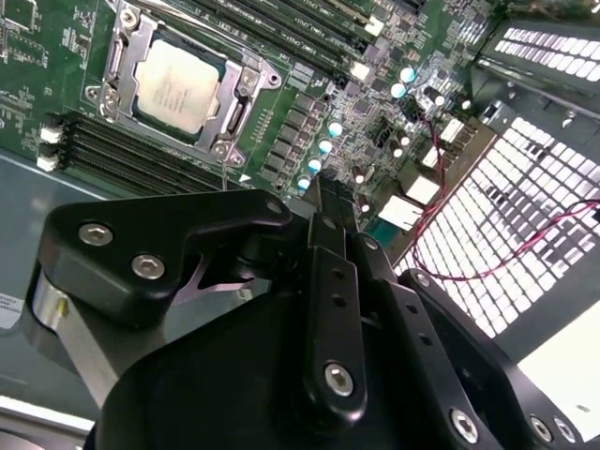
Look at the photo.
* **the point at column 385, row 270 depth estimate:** 4 inches
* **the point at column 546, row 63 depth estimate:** 6 inches
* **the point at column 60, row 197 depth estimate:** 9 inches
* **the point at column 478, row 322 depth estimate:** 6 inches
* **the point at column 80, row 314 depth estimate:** 3 inches
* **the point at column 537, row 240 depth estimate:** 5 inches
